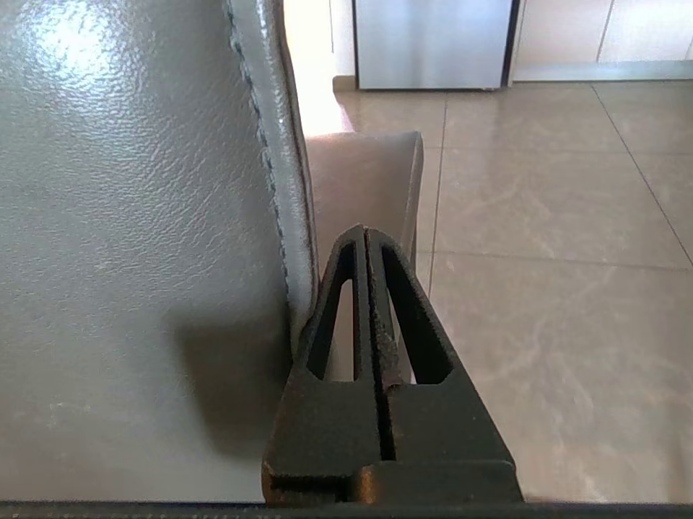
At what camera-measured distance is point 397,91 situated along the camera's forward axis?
6.911 ft

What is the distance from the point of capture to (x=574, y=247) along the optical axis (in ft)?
3.969

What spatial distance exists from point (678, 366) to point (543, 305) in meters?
0.264

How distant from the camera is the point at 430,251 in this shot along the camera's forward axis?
1223 mm

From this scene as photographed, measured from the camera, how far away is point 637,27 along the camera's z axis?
6.054 ft

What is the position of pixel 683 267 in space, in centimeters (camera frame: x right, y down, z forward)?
(79.9, 1.8, 113.1)

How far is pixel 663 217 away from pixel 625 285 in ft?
1.102

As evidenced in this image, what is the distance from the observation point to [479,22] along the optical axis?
185.6cm

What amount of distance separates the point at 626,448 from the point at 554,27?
170.4 cm

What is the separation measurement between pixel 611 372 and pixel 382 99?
1493mm

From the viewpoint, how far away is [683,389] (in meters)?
0.881

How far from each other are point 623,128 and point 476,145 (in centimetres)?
53.9

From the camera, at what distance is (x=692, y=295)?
1.061 metres

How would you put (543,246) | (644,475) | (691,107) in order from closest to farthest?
(644,475) → (543,246) → (691,107)

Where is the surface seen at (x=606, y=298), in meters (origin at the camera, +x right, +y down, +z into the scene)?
(0.587, 0.088, 1.069)

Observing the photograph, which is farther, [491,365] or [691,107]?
[691,107]

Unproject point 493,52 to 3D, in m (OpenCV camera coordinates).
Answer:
(0.598, -0.839, 1.918)

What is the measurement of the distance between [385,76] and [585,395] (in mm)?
1605

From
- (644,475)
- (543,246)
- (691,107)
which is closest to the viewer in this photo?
(644,475)

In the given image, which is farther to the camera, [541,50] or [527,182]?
[541,50]

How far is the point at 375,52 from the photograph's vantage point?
78.89 inches

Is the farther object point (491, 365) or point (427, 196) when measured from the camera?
point (427, 196)

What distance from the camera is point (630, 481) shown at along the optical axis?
757mm
